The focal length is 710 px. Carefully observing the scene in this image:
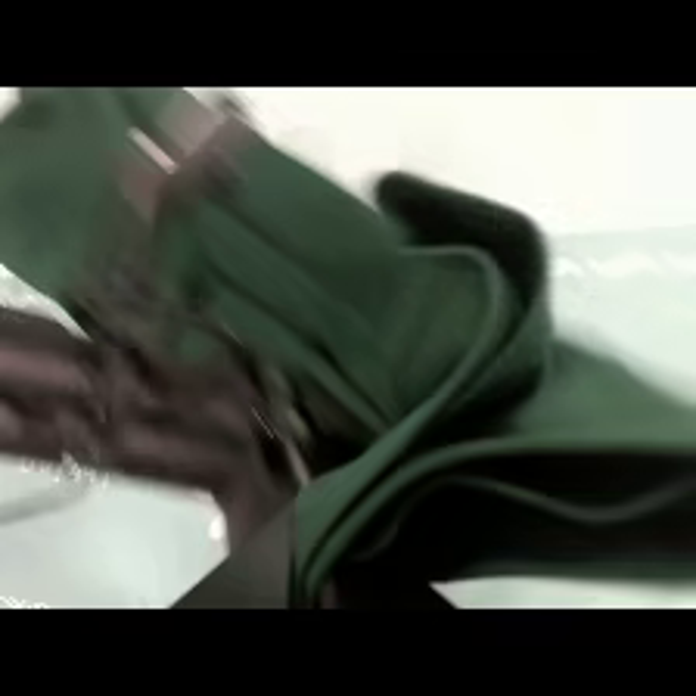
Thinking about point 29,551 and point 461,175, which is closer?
point 461,175

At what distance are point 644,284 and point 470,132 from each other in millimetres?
124

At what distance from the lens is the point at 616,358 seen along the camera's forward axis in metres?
0.353

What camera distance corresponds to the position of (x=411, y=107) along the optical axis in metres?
0.408

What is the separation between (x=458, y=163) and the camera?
15.54 inches

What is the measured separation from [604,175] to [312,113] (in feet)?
0.576

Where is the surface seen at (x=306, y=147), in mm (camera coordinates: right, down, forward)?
(2, -148, 439)

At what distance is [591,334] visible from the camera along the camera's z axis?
1.188 ft

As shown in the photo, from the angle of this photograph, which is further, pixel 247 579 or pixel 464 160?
pixel 464 160

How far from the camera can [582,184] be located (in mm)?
366

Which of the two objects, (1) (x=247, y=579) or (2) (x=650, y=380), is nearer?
(1) (x=247, y=579)

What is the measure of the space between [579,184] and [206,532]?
307 millimetres

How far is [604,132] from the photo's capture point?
0.362 m

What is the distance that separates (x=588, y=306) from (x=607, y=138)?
0.085 metres

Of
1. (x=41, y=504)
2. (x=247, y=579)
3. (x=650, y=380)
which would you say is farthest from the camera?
(x=41, y=504)

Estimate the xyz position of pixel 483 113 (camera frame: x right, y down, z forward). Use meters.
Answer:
(0.099, -0.149, 0.389)

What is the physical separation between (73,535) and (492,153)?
389 mm

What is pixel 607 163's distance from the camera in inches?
14.20

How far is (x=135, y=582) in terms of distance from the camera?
501 millimetres

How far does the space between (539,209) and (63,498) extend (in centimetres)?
38.4

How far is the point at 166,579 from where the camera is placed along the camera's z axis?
1.603 feet

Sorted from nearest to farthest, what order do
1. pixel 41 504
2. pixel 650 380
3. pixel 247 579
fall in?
pixel 247 579, pixel 650 380, pixel 41 504

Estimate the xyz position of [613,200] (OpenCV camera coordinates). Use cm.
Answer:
(15.7, -9.4, 35.9)
